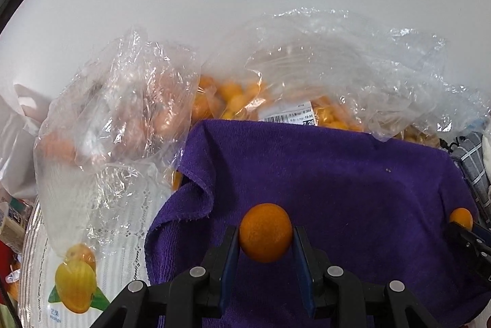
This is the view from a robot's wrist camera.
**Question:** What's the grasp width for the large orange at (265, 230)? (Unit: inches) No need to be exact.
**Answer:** 1 in

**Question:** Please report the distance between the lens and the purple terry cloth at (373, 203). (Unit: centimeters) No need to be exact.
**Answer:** 19 cm

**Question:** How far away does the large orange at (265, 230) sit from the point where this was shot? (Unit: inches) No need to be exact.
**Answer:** 4 in

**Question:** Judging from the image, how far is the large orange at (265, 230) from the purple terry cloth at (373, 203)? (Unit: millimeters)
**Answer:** 131 mm

